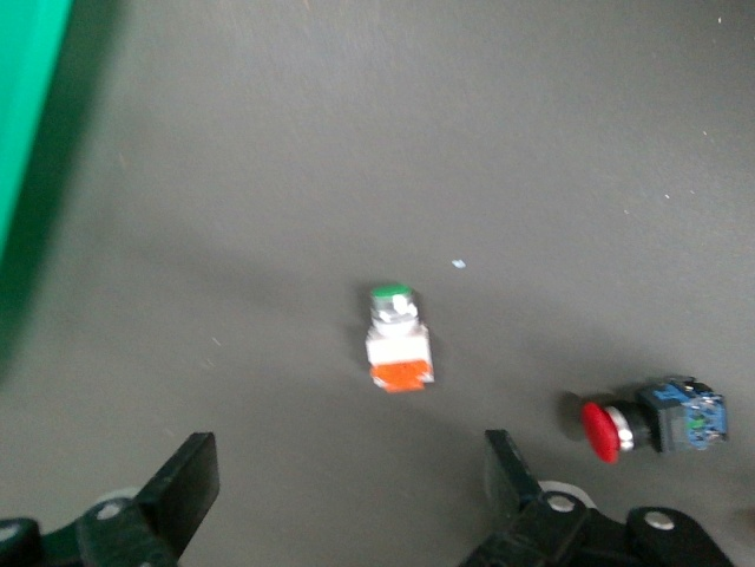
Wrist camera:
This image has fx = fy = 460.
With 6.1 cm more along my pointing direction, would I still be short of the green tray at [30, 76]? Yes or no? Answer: Yes.
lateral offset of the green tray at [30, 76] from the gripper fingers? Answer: The horizontal offset in the image from the tool tip to the green tray at [30, 76] is 0.18 m to the left.
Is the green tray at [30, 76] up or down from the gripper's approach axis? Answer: For pointing at the green tray at [30, 76], the required vertical shift in gripper coordinates is up.
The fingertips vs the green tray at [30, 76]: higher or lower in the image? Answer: The fingertips are lower in the image.
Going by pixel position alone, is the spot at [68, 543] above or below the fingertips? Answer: The spot at [68, 543] appears below the fingertips in the photo.
